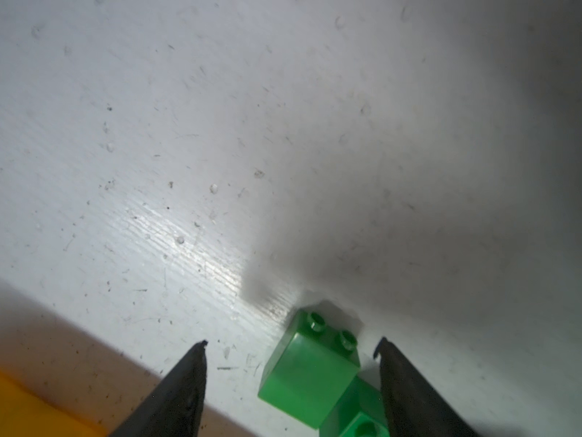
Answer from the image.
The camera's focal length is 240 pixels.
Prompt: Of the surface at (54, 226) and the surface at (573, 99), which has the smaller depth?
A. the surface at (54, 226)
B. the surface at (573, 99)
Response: B

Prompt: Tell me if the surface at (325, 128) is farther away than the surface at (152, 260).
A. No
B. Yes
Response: A

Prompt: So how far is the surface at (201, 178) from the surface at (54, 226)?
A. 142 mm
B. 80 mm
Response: B

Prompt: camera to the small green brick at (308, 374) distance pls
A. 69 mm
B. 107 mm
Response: B

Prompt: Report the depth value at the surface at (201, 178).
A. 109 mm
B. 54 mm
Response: A

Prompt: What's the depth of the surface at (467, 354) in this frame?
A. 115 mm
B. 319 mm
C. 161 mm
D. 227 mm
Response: A

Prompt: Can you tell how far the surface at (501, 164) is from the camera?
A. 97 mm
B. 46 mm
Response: A

